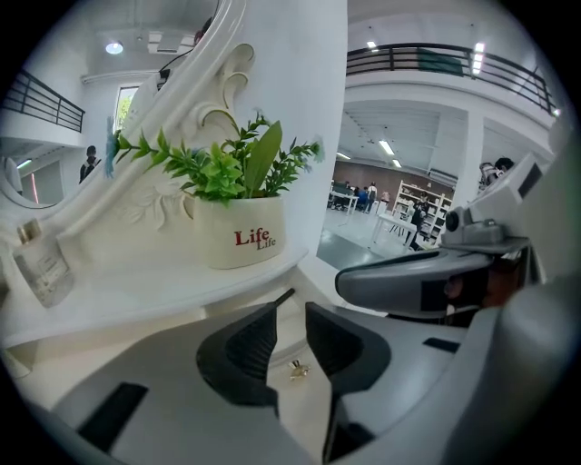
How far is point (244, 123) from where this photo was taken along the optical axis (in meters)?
0.205

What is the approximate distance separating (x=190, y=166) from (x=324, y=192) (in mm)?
447

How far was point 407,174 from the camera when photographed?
383.5 centimetres

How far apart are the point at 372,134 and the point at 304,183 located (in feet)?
14.708

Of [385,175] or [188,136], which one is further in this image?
[385,175]

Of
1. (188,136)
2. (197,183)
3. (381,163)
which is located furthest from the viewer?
(381,163)

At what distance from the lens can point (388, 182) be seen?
4.179 m

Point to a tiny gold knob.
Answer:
[298,368]

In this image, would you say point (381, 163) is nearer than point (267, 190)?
No

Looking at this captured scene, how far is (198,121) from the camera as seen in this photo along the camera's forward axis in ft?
0.441

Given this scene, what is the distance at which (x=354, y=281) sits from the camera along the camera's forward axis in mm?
86

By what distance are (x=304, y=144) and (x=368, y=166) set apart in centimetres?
556.9

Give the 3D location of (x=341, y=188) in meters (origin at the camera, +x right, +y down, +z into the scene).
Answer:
(1.939, -1.679, 4.682)

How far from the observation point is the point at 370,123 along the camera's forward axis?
253.7 cm

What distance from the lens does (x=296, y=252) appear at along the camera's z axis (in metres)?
0.204

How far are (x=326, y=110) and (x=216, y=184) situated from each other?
44.2 cm

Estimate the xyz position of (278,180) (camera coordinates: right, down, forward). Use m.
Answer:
(-0.013, -0.067, 0.163)

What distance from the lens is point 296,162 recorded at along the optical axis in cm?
15.4
